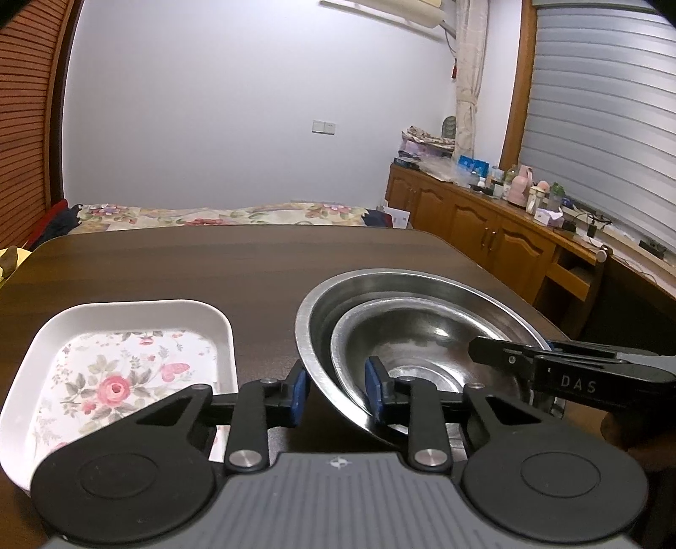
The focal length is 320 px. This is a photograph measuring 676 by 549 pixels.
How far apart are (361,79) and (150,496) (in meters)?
2.490

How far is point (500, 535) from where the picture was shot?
0.037 m

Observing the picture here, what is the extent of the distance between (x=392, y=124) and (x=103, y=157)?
7.138 feet

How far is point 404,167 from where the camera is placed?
221.6 cm

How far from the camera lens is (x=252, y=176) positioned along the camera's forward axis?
2.068 metres

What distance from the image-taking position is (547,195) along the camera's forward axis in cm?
140.7

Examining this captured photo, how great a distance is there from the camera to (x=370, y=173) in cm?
235.7

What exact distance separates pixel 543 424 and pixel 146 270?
0.371 metres

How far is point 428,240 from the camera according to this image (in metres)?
0.543

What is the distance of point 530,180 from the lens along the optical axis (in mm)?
1447

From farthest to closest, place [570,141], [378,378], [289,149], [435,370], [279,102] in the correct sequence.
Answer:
1. [289,149]
2. [279,102]
3. [570,141]
4. [435,370]
5. [378,378]

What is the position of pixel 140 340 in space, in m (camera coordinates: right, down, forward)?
(-0.145, 0.034, 0.194)

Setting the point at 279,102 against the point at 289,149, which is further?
the point at 289,149

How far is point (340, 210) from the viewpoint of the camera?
1.561 m

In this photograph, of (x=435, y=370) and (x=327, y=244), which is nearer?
(x=435, y=370)

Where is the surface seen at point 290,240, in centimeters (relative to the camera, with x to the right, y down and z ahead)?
(-7.1, -7.5, 43.8)

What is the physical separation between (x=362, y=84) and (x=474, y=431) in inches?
96.67

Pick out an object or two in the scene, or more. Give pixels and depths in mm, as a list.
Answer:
- dark wooden table (211, 262): 346 mm
- floral cover (211, 213): 1337 mm
- small bowl (423, 334): 230 mm
- large bowl (423, 281): 240 mm
- white floral tray (127, 308): 193 mm
